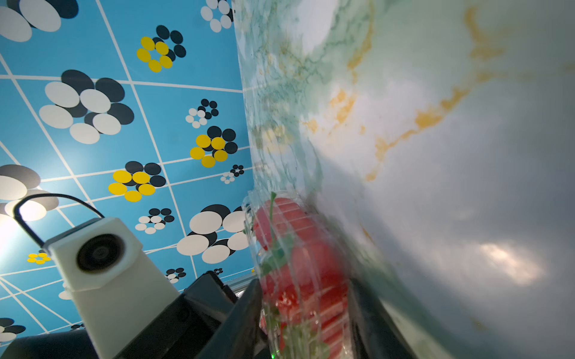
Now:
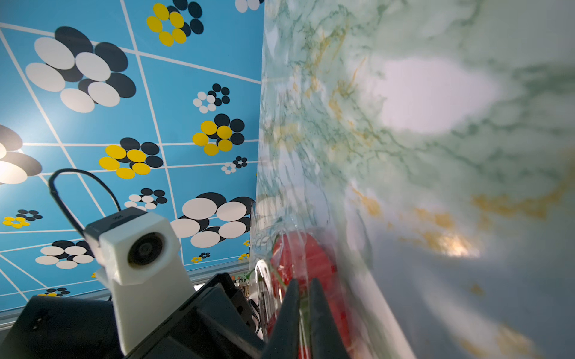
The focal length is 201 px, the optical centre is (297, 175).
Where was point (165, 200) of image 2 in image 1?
[172, 218]
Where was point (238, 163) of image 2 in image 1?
[235, 172]
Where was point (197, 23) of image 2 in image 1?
[179, 48]
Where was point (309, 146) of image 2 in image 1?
[276, 113]
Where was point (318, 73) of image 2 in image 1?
[270, 47]
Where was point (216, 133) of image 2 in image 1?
[210, 145]
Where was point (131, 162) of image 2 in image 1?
[137, 185]
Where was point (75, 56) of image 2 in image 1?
[79, 94]
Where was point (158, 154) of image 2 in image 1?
[160, 173]
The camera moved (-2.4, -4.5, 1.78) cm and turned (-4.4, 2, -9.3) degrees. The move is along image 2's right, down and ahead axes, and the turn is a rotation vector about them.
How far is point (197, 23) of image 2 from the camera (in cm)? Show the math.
Match in image 1: (179, 48)
Lens distortion: small, but non-square pixels can throw off triangulation
Depth ≈ 28.6 cm
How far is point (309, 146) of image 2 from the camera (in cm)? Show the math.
Match in image 1: (276, 113)
Lens distortion: small
With the camera's turn undone = (276, 113) rotated by (4.4, -2, 9.3) degrees = (280, 92)
Shift in y = 92 - 146 = -54 px
Pixels from centre = 92 - 175 = -83 px
Depth = (focal length × move down - pixels from centre × move ahead) / shift = (201 × (-4.5) - (-83) × 1.78) / (-54) = (-904.5 - (-147.74)) / (-54) = -756.76 / (-54) = 14.0 cm
